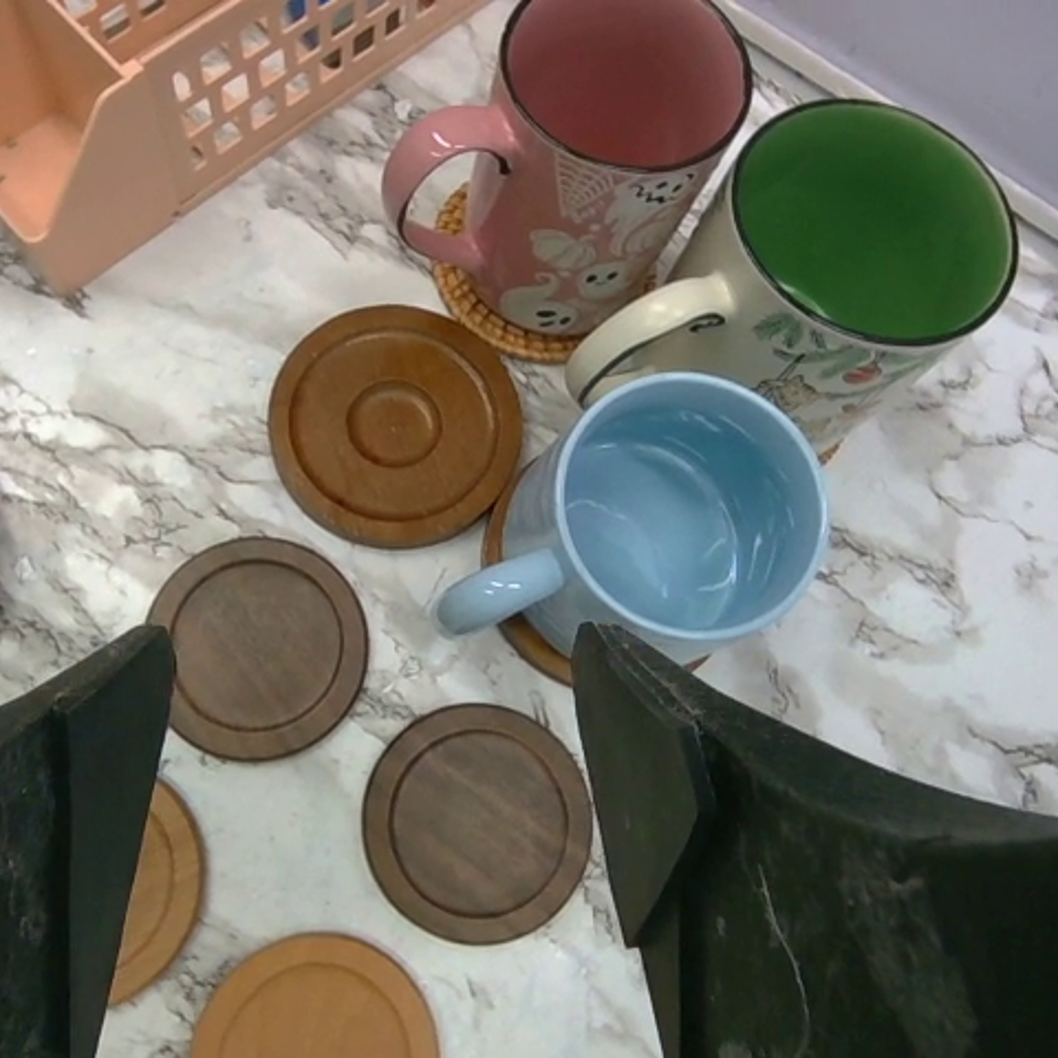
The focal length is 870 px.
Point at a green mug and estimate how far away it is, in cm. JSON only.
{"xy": [860, 243], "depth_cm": 35.0}
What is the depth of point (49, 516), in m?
0.359
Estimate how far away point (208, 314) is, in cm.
38.9
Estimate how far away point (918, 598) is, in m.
0.382
